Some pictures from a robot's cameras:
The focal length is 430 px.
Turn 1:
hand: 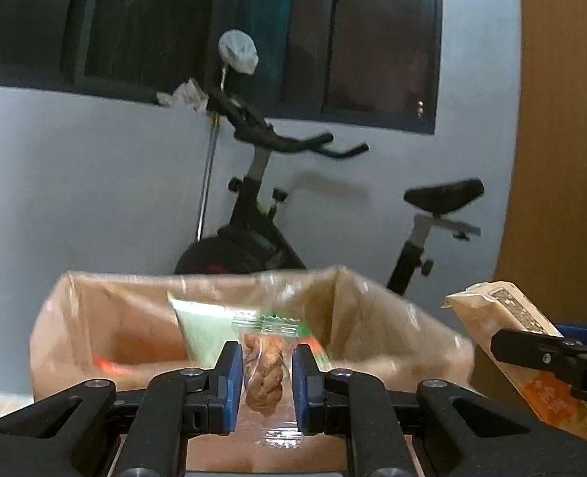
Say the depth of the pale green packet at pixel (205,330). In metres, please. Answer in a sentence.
By my estimate, the pale green packet at pixel (205,330) is 0.32 m from the camera.
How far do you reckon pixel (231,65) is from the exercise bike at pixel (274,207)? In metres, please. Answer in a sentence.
In the real scene, pixel (231,65) and the exercise bike at pixel (274,207) are separated by 0.77 m, point to point.
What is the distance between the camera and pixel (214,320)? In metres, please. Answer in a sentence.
Seen from the camera, pixel (214,320) lies at a depth of 0.33 m.
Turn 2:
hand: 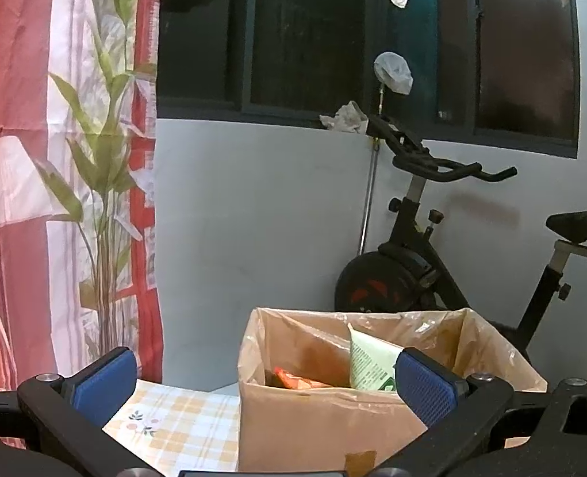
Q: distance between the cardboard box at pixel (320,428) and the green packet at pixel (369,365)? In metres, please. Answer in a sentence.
The cardboard box at pixel (320,428) and the green packet at pixel (369,365) are 0.12 m apart.
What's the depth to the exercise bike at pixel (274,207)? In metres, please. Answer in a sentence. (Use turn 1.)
From where the picture was taken, the exercise bike at pixel (274,207) is about 1.41 m away.
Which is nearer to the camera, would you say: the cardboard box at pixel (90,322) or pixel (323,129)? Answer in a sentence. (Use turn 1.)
Measured from the camera, the closer of the cardboard box at pixel (90,322) and pixel (323,129) is the cardboard box at pixel (90,322).
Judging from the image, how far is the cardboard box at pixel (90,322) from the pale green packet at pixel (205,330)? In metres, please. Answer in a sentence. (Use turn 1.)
The distance of the cardboard box at pixel (90,322) from the pale green packet at pixel (205,330) is about 0.12 m.
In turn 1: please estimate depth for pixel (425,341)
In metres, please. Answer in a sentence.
Pixel (425,341) is at a depth of 0.33 m.
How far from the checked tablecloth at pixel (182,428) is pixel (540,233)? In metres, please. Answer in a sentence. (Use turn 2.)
The straight-line distance between pixel (540,233) and the checked tablecloth at pixel (182,428) is 1.34 m.
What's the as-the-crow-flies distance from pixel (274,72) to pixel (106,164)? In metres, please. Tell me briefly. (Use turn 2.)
Straight-line distance, pixel (274,72) to pixel (106,164): 1.08 m.
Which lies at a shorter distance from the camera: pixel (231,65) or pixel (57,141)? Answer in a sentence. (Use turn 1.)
From the camera's viewpoint, the closer of pixel (231,65) and pixel (57,141) is pixel (57,141).
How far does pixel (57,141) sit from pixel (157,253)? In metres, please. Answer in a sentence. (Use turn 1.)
distance from pixel (157,253) to pixel (57,141) is roughly 0.61 m
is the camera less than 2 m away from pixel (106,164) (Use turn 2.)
Yes.
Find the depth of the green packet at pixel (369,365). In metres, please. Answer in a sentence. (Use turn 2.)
The green packet at pixel (369,365) lies at roughly 0.44 m from the camera.
